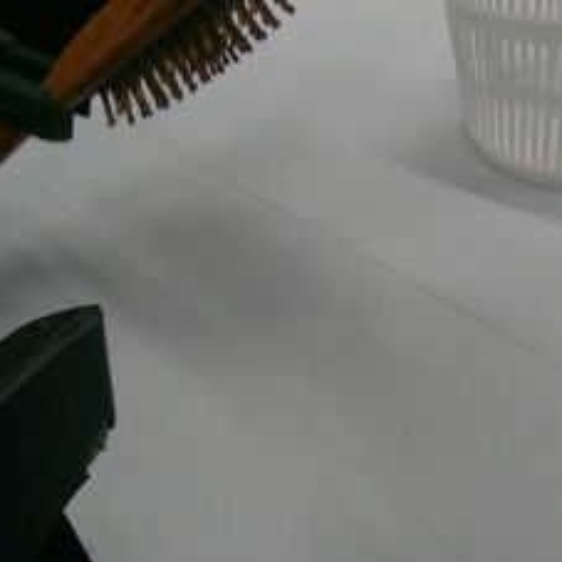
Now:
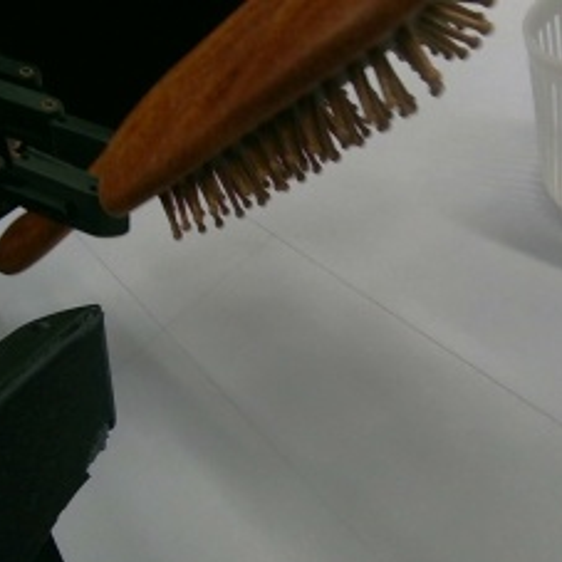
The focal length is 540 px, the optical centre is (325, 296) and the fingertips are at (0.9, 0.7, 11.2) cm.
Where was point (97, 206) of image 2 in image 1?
[49, 108]
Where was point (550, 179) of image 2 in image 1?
[469, 118]
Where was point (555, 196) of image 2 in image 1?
[472, 131]
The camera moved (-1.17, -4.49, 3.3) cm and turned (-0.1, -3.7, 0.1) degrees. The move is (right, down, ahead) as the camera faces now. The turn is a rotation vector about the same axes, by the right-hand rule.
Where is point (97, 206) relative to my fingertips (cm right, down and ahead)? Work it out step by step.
Match in image 1: (49, 108)
Lens distortion: small
With the camera's turn undone = (49, 108) rotated by (0.1, 3.7, -0.1) degrees = (91, 113)
Parallax in y = 113 - 206 = -93 px
Pixels from centre = 113 - 296 = -183 px
Depth = (focal length · move down - pixels from centre · move ahead) / parallax = (540 · (-4.49) - (-183) · 3.3) / (-93) = (-2424.6 - (-603.9)) / (-93) = -1820.7 / (-93) = 19.6 cm
Right of the camera = (x - centre x) · depth / focal length = (97 - 325) · 19.6 / 540 = -8.3 cm
Down from the camera = (y - centre y) · depth / focal length = (206 - 296) · 19.6 / 540 = -3.3 cm
From the fingertips = (right, down, depth) - fingertips = (-8.3, -3.3, 19.6) - (0.9, 0.7, 11.2) = (-9.2, -4.0, 8.4) cm
Would the fingertips close on that exact spot? no
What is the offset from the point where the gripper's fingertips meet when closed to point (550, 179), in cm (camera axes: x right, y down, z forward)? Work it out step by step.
Match in image 1: (469, 118)
Lens distortion: small
With the camera's turn undone = (469, 118) rotated by (0.1, 3.7, -0.1) degrees = (507, 113)
Parallax in y = 113 - 179 = -66 px
Pixels from centre = 113 - 296 = -183 px
Depth = (focal length · move down - pixels from centre · move ahead) / parallax = (540 · (-4.49) - (-183) · 3.3) / (-66) = (-2424.6 - (-603.9)) / (-66) = -1820.7 / (-66) = 27.6 cm
Right of the camera = (x - centre x) · depth / focal length = (550 - 325) · 27.6 / 540 = 11.5 cm
Down from the camera = (y - centre y) · depth / focal length = (179 - 296) · 27.6 / 540 = -6.0 cm
From the fingertips = (right, down, depth) - fingertips = (11.5, -6.0, 27.6) - (0.9, 0.7, 11.2) = (10.6, -6.7, 16.4) cm
Would the fingertips close on that exact spot? no
